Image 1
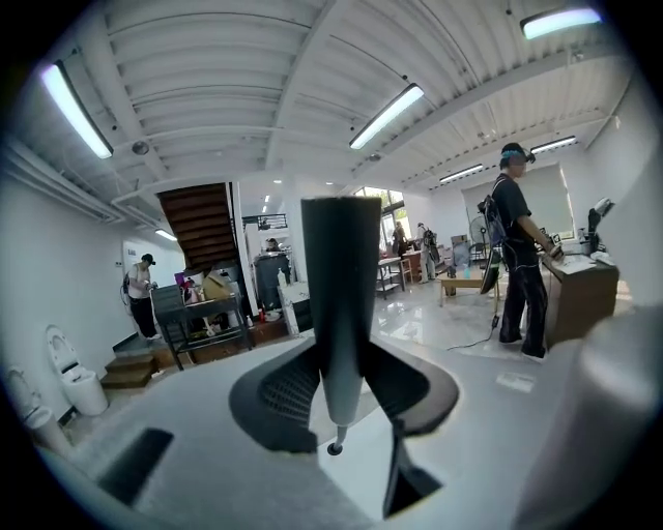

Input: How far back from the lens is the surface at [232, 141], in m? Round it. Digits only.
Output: 1.6
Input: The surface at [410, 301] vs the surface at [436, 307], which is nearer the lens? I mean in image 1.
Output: surface at [436, 307]
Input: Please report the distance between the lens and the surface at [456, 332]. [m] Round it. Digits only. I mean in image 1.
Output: 1.5
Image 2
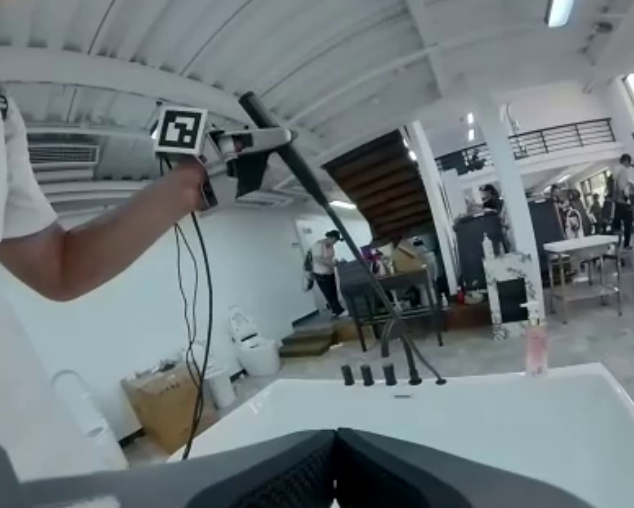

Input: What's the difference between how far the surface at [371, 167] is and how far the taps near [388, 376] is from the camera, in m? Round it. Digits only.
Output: 3.1
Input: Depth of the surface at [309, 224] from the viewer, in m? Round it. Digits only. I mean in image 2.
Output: 5.5
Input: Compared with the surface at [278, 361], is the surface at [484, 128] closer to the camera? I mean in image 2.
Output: yes
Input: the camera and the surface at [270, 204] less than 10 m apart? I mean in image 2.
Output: yes
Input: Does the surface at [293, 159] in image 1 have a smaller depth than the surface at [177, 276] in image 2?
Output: yes
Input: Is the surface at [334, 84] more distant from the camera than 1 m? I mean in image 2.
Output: yes
